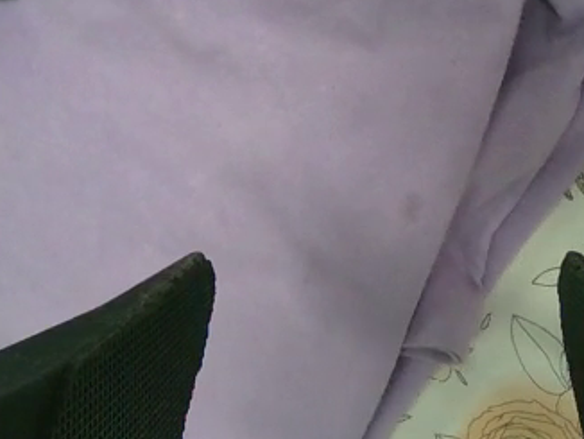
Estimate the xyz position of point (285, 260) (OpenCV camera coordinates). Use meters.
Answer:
(-0.001, 0.012, 0.217)

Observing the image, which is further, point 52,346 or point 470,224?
point 470,224

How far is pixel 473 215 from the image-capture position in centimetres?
19.3

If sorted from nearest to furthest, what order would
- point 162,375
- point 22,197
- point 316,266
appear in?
point 162,375 < point 316,266 < point 22,197

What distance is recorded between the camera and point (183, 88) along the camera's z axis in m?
0.226

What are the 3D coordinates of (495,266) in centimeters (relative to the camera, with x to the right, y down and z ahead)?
(5.9, 1.4, 19.9)

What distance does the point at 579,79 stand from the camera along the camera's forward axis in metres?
0.174

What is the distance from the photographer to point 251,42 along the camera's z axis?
8.31 inches

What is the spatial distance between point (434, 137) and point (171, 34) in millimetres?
92

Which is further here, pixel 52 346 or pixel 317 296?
pixel 317 296

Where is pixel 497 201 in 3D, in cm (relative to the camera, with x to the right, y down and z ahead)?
(5.7, -0.5, 19.0)

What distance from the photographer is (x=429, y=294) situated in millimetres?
202

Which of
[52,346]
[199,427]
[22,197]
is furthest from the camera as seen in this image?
[22,197]

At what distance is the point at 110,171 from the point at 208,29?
0.199ft

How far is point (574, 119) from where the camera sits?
0.181 metres

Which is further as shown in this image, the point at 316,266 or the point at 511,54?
the point at 316,266

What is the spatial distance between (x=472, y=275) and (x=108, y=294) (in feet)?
0.413

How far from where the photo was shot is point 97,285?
25.4 cm

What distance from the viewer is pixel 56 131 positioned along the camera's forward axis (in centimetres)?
25.3

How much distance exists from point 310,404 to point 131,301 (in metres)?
0.116

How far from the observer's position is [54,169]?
255 mm

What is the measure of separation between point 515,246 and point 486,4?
6.8 cm

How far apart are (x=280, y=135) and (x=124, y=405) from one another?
0.387 ft
